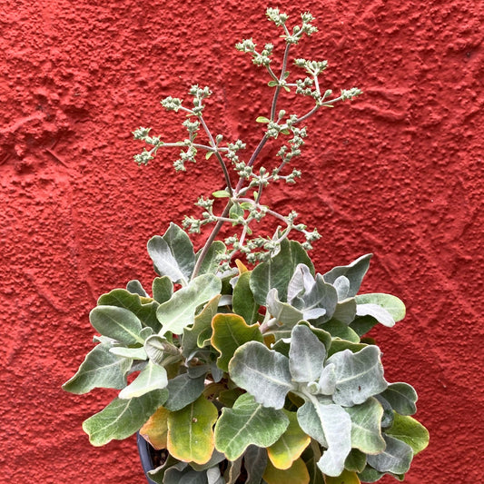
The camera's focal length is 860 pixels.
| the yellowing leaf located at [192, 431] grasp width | 43 mm |
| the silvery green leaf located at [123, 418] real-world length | 80 mm |
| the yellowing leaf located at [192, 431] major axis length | 61 mm |
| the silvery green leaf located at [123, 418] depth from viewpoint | 768 mm |
